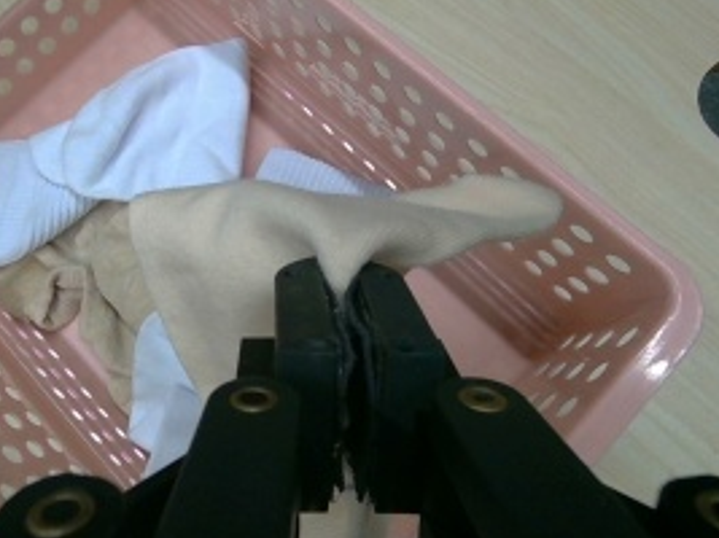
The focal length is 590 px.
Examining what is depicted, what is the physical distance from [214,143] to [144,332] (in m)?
0.09

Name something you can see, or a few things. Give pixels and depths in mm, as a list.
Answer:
- crumpled beige sock (63, 283): 251 mm

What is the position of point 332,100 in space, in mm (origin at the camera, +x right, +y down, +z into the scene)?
(-13, -77, 270)

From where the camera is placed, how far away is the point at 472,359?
0.26 meters

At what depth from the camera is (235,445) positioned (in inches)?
2.45

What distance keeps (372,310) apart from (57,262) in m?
0.22

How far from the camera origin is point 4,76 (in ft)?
0.86

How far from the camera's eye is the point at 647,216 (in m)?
0.28

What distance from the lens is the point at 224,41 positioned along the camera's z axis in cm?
27.6

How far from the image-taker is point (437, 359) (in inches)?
3.12

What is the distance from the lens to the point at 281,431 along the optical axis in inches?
2.58

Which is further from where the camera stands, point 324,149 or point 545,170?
point 324,149

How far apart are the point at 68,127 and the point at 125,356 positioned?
11.2 centimetres

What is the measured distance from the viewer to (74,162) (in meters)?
0.25

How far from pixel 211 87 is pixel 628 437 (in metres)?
0.24

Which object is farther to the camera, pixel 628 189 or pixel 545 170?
pixel 628 189

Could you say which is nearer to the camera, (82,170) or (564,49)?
(82,170)

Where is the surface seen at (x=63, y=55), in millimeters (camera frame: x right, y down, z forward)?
(-151, -109, 281)
